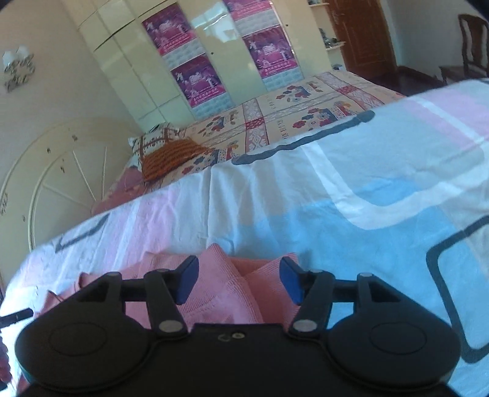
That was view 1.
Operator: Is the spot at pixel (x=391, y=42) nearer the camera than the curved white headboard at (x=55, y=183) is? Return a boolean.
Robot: False
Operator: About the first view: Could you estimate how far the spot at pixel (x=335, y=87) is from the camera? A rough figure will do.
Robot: About 116cm
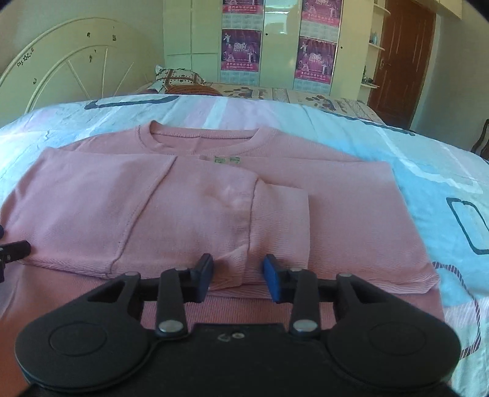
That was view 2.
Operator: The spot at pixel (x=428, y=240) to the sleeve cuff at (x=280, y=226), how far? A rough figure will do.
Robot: About 18cm
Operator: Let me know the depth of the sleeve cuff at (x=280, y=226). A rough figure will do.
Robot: About 18cm
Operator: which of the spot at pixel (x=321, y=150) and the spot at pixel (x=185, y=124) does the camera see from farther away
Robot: The spot at pixel (x=185, y=124)
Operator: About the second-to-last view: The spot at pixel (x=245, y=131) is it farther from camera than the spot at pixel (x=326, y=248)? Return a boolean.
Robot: True
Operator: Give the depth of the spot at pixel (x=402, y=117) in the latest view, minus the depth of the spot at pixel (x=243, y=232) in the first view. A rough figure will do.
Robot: 220cm
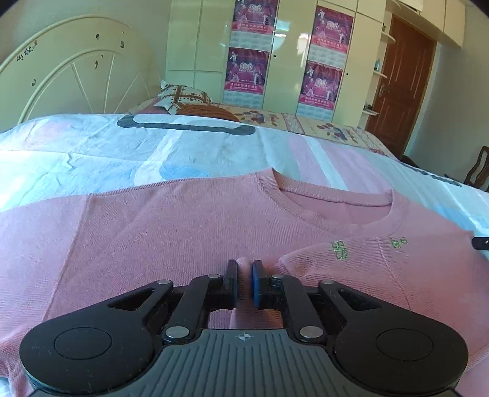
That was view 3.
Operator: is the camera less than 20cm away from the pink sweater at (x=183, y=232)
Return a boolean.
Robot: True
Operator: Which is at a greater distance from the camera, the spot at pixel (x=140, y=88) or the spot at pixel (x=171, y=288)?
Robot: The spot at pixel (x=140, y=88)
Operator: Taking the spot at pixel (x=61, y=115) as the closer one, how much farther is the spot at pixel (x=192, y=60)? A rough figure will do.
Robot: About 146cm
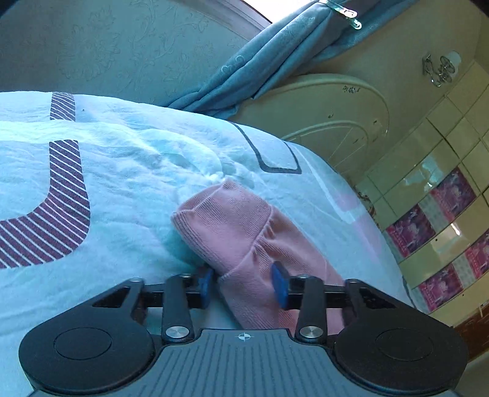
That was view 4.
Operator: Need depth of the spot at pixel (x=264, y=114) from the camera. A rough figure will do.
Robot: About 58cm
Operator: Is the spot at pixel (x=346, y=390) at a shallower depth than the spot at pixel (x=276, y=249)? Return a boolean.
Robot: True
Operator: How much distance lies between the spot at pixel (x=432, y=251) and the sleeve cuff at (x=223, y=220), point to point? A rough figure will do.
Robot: About 253cm
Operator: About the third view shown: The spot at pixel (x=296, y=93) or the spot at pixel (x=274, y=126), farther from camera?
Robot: The spot at pixel (x=296, y=93)
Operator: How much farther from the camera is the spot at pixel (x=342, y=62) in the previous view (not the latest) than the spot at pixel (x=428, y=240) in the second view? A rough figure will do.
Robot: 159cm
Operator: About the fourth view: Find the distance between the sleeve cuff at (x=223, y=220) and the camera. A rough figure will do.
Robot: About 15cm
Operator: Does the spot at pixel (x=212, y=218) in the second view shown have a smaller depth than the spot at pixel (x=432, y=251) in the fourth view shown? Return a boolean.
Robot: True
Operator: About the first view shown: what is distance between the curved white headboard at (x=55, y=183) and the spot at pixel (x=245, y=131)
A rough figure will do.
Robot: About 117cm
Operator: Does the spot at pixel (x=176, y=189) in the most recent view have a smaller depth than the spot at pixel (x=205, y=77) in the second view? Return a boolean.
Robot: True
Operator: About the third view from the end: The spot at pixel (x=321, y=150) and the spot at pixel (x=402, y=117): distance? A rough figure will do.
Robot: About 331cm
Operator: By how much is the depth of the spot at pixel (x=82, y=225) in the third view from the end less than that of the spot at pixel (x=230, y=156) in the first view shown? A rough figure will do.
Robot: 86cm
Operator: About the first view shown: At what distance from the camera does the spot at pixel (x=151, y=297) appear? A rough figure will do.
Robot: About 7cm
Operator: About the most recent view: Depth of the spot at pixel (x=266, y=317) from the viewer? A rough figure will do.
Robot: About 13cm
